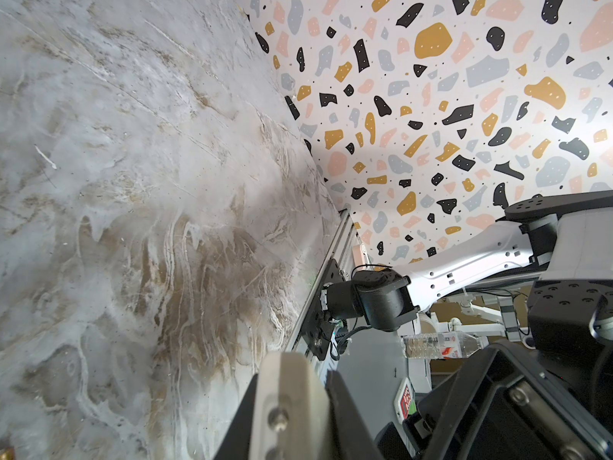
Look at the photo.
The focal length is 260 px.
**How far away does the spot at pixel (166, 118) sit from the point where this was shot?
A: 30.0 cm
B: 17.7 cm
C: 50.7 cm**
A: 30.0 cm

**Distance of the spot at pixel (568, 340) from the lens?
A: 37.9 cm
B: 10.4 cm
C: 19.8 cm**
C: 19.8 cm

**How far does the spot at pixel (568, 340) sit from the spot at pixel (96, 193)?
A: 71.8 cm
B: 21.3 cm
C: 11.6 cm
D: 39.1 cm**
D: 39.1 cm

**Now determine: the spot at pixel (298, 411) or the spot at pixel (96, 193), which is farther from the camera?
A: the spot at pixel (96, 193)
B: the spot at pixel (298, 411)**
A: the spot at pixel (96, 193)

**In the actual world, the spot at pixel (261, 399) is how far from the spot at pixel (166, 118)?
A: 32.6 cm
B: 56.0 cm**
A: 32.6 cm

